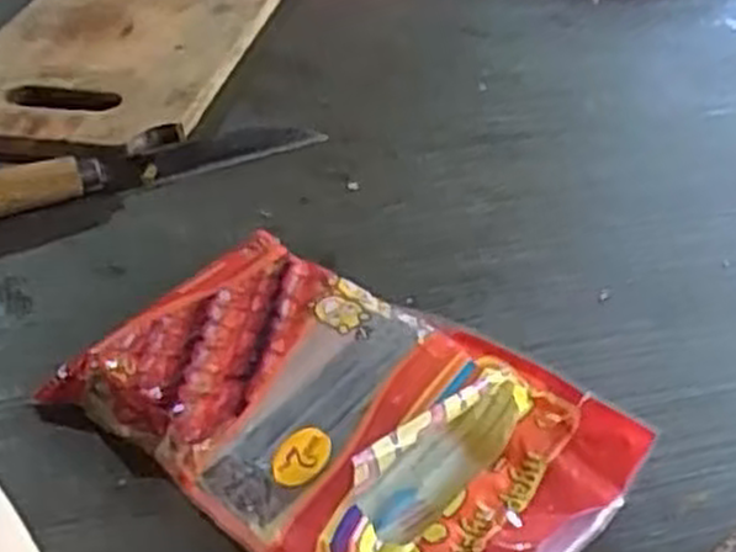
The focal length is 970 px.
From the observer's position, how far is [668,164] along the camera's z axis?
0.578 metres

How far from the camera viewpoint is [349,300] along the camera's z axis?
46.6 cm

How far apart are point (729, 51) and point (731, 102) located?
81mm

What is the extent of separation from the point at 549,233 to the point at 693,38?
272 mm

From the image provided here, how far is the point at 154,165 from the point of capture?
582 millimetres

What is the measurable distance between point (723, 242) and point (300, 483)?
0.277 m

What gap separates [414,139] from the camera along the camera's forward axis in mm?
603

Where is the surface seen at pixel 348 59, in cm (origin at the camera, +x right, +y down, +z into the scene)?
(-1.5, -16.4, 72.9)

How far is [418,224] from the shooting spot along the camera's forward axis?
0.554 meters

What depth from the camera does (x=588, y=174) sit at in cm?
58.2

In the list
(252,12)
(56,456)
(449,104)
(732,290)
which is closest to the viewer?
(56,456)

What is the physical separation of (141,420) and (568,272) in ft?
0.763

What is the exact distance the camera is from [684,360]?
466 mm

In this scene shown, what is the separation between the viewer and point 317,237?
1.831 feet

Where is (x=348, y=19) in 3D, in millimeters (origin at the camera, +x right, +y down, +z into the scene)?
(-15, -201, 750)

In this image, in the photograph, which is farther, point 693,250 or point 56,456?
point 693,250

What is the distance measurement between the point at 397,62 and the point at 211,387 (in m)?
0.374

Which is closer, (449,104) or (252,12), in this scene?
(449,104)

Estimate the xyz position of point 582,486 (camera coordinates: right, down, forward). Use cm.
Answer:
(8.9, 8.7, 40.2)

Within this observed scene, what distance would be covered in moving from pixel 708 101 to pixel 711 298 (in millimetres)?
202

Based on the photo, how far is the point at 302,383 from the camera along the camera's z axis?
17.12 inches

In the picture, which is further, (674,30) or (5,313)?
(674,30)

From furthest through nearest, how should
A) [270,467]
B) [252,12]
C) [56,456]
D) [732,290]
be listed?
[252,12] → [732,290] → [56,456] → [270,467]
